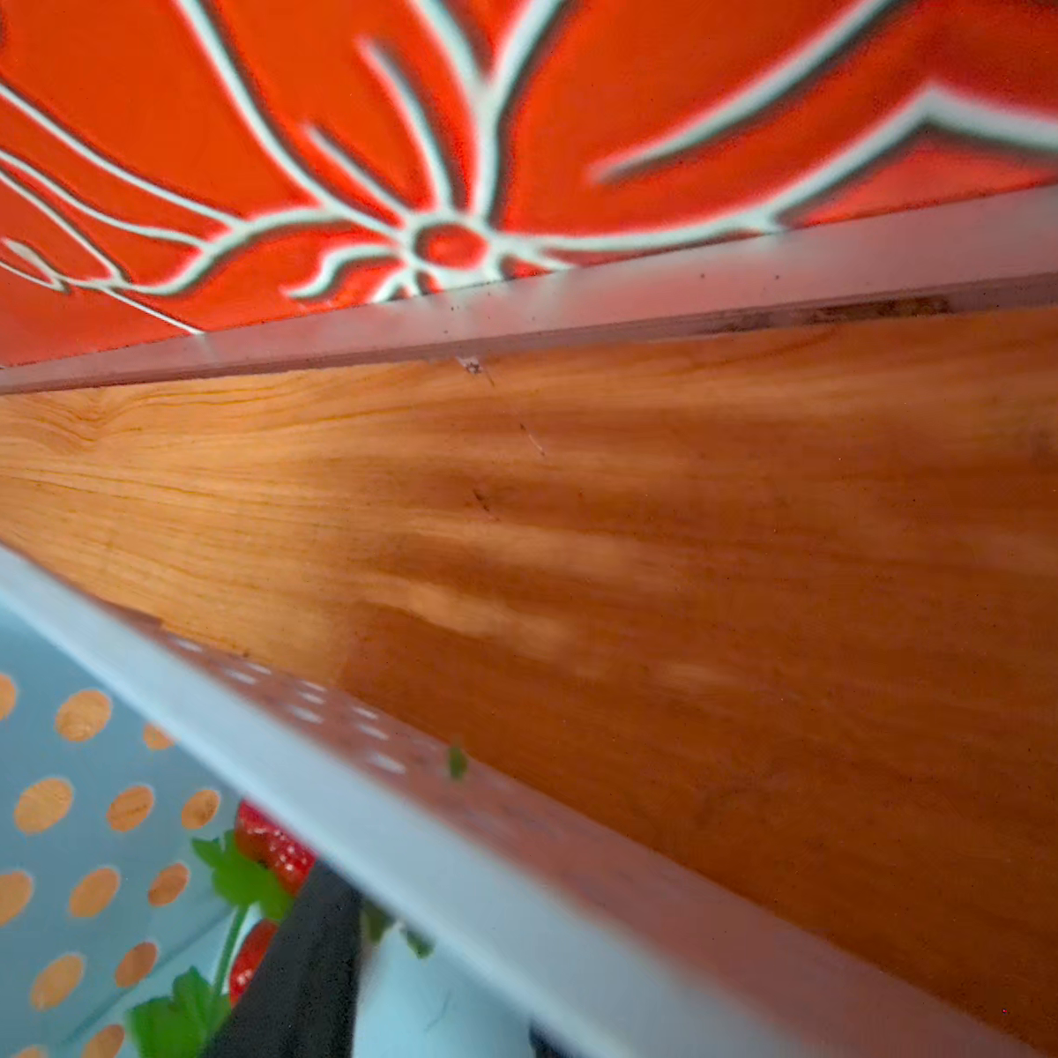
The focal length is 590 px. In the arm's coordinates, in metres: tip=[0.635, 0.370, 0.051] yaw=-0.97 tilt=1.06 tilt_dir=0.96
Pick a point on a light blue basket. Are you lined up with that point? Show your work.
Light blue basket: pixel (584, 938)
Where the gripper would land, going straight down: (519, 858)
Error right in the picture ≈ 0.038 m
Error up in the picture ≈ -0.005 m
Picture right, in the arm's axes = (cos(yaw), sin(yaw)) = (cos(-0.97), sin(-0.97)) = (0.565, -0.825)
Picture up, in the arm's axes = (-sin(yaw), cos(yaw)) = (0.825, 0.565)
Move = error right · picture right + error up · picture up = 0.038 · (0.565, -0.825) + (-0.005) · (0.825, 0.565) = (0.017, -0.034) m
New position = tip + move = (0.635, 0.370) + (0.017, -0.034) = (0.652, 0.336) m
Distance to move = √(0.017² + (-0.034)²) = 0.038 m
Lined up (within 0.02 m)? 0.038 ≥ 0.02, so no
